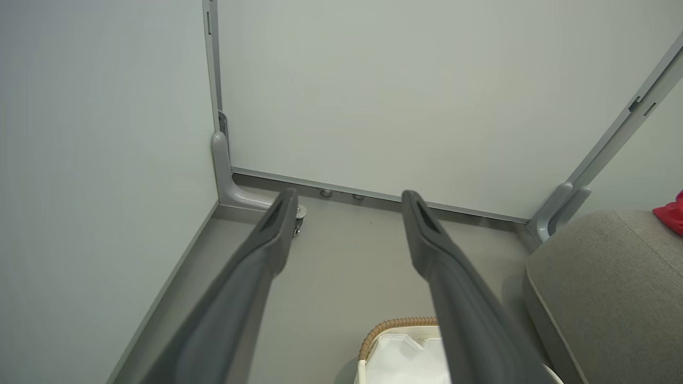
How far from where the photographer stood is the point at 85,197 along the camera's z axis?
249mm

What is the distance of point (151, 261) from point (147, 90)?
25.1 centimetres

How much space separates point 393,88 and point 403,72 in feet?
0.126

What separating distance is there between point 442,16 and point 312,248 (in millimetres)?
587

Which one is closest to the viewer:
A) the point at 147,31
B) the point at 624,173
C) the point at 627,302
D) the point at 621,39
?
the point at 147,31

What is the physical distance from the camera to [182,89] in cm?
38.4

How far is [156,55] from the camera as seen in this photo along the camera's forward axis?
1.023ft

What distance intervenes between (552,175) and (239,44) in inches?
34.16

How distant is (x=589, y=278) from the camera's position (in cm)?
44.0

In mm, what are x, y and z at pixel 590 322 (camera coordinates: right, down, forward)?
(429, 243, 421)

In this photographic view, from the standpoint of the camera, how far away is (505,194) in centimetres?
75.8

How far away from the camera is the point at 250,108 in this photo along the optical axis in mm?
617

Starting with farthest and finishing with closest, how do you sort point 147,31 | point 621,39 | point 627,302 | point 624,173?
point 624,173 → point 621,39 → point 627,302 → point 147,31

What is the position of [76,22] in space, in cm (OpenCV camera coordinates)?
(-22.4, -13.5, 20.2)

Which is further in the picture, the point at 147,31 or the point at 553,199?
the point at 553,199

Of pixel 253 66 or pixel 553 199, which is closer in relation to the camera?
pixel 253 66

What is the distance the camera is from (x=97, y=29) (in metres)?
0.226

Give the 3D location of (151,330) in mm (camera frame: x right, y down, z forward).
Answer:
(-344, 268, 452)

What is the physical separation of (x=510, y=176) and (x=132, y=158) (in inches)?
32.96

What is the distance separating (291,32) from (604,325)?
76.8 centimetres

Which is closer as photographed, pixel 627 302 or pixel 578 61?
pixel 627 302

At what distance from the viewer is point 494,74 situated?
560 millimetres

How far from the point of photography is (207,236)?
62.9 centimetres
